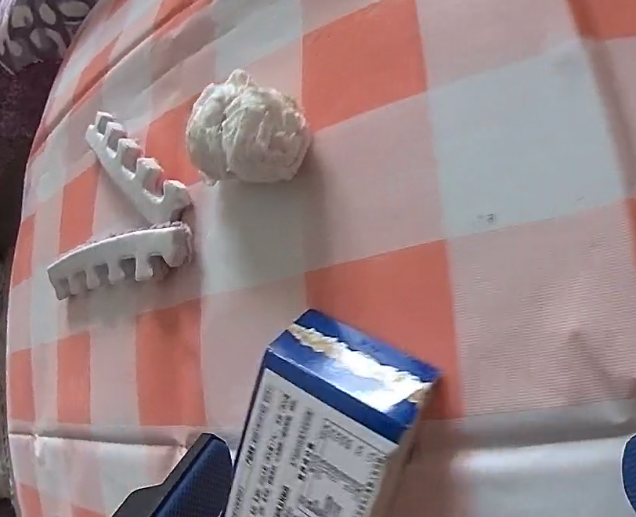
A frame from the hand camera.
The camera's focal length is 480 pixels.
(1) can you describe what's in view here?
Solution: a blue and white box with a torn strip along its top end sits near the bottom of a checked cloth. further back there's a crumpled white ball and two white comb-like pieces that meet at one end. dark gripper parts poke in at the bottom and right edges.
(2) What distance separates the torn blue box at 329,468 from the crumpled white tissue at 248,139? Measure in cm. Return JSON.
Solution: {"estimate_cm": 11.0}
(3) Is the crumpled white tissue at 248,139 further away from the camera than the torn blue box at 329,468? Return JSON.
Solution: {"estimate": true}
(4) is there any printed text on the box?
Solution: yes, there's dark printing on a white panel on its side.
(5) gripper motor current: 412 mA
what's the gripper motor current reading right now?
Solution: 412 mA
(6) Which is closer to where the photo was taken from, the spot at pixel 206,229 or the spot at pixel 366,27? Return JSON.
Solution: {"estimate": "spot at pixel 366,27"}
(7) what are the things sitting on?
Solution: a checkered tablecloth
